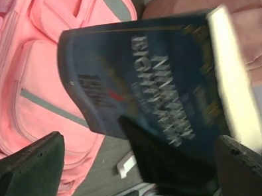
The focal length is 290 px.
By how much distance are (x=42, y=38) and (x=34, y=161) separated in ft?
1.169

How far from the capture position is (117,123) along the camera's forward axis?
31.0 centimetres

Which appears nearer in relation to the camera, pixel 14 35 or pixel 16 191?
pixel 16 191

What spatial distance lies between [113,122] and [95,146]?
0.929 ft

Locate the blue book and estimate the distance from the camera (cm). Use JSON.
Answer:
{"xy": [147, 85], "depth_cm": 24.9}

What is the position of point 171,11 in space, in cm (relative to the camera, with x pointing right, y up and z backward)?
(9.9, 21.1, -68.9)

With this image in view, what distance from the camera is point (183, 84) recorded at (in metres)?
0.222

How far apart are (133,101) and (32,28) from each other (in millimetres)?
224

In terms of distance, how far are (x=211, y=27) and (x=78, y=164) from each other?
16.28 inches

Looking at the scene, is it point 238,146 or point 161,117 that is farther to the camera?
point 161,117

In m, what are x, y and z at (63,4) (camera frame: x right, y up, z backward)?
(-0.103, 0.146, -0.450)

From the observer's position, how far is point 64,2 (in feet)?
1.488

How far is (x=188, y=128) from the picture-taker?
24.7cm

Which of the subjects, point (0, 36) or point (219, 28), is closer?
point (219, 28)

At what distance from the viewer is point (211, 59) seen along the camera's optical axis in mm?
196

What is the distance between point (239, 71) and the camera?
8.07 inches

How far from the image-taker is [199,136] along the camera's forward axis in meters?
0.245

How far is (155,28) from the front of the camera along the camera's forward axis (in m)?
0.216
